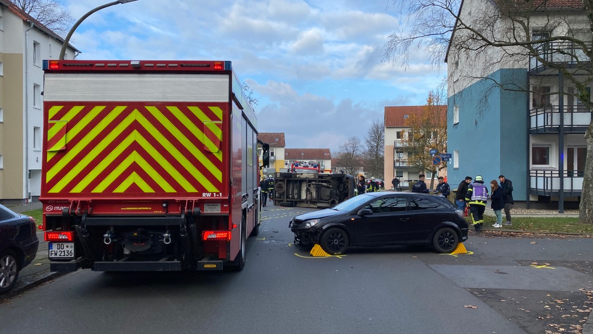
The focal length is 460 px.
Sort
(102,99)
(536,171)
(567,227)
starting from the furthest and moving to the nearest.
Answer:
(536,171), (567,227), (102,99)

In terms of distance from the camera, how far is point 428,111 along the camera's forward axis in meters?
43.8

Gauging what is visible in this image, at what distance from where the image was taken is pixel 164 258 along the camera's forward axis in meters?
6.49

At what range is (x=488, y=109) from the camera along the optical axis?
80.5 ft

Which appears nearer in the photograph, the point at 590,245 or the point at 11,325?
the point at 11,325

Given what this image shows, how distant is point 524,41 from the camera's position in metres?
18.4

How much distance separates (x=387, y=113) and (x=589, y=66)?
51.7 metres

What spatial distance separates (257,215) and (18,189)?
18832 mm

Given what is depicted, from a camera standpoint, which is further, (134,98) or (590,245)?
(590,245)

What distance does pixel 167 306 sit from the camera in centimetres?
607

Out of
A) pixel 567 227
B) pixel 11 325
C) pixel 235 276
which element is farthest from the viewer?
pixel 567 227

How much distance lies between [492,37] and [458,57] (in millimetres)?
1694

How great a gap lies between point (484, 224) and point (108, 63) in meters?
13.4

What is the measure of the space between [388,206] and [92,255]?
6458 mm

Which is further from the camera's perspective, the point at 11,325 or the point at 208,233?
the point at 208,233

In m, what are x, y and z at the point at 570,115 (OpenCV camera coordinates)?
(13.40, -2.51, 22.39)

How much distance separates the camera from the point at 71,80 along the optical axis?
623cm

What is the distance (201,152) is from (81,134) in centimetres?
164

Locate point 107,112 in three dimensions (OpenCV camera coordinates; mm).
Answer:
(-2614, -752, 6312)

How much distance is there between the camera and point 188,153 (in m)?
6.39

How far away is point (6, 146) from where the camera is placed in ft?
82.3

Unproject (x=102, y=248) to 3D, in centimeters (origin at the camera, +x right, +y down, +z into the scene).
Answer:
(-278, 117, 653)

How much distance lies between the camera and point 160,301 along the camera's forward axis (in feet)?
20.8
